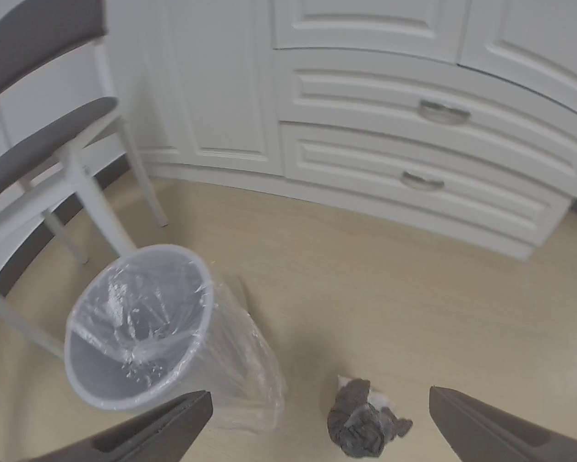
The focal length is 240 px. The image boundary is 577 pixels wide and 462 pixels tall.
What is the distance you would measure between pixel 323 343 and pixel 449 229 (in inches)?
19.37

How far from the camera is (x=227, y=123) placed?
715mm

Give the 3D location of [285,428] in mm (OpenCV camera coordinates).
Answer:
(-13, 332, 321)

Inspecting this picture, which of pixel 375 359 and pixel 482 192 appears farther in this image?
pixel 482 192

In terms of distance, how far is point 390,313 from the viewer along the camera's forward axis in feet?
1.52

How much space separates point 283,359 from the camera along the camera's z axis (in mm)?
418

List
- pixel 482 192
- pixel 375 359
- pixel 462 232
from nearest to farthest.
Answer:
pixel 375 359, pixel 482 192, pixel 462 232

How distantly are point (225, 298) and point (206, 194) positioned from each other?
0.70 metres

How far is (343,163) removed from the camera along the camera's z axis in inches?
25.14

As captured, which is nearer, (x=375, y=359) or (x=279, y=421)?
(x=279, y=421)

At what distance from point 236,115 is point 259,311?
21.75 inches

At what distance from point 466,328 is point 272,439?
46.3 cm

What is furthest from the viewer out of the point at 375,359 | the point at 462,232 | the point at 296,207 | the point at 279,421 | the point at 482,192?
the point at 296,207

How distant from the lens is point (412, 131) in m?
0.49

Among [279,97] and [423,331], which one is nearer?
[423,331]

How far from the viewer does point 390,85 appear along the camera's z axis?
0.45m

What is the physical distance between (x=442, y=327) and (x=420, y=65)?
0.55 meters

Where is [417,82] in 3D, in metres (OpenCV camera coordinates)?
(0.252, -0.317, 0.417)

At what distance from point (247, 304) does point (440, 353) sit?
434 mm

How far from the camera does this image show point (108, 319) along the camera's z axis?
0.29 meters

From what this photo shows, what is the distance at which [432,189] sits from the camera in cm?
55.3

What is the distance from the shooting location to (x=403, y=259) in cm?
57.2

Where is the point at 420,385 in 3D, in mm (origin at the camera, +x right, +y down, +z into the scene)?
(244, 281, 340)
